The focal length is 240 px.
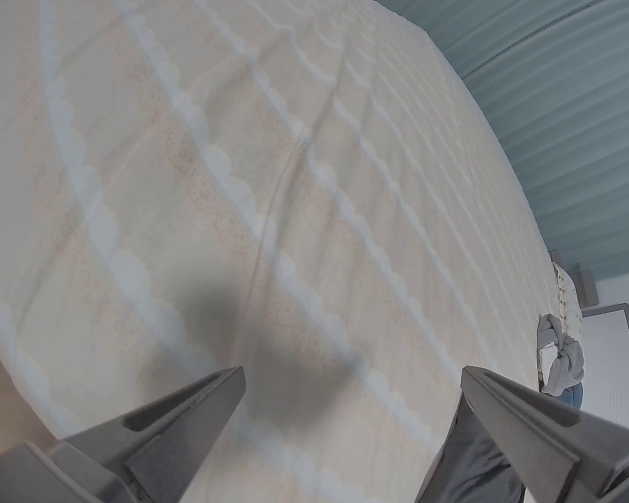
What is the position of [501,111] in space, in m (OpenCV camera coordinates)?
(1.020, -0.813, 0.945)

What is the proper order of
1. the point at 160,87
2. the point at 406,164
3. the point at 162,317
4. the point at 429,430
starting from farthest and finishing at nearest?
the point at 406,164
the point at 429,430
the point at 160,87
the point at 162,317

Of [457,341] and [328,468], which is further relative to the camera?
[457,341]

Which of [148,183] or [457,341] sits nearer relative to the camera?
[148,183]

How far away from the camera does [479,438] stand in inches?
6.63

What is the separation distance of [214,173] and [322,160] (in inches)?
3.44

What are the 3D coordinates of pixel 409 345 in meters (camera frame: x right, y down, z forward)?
(0.080, 0.081, 0.181)

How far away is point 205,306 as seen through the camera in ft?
0.379

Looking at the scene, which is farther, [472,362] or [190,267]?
[472,362]

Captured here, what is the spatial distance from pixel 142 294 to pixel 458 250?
321 mm

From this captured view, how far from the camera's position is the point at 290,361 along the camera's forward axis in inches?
5.08

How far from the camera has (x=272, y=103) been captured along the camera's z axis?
0.175m

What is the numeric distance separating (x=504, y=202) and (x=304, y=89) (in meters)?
0.610

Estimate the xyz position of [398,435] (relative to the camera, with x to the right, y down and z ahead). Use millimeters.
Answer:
(61, 147, 147)

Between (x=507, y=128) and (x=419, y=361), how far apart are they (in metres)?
1.509

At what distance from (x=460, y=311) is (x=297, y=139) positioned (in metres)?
0.249

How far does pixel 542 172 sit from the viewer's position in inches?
37.64

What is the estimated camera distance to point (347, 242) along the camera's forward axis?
0.177m

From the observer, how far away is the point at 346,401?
137mm

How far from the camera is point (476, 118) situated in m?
0.677

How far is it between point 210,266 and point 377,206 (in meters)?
0.148

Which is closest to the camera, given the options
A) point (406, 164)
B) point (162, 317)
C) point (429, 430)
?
point (162, 317)

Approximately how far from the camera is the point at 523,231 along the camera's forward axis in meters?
0.597
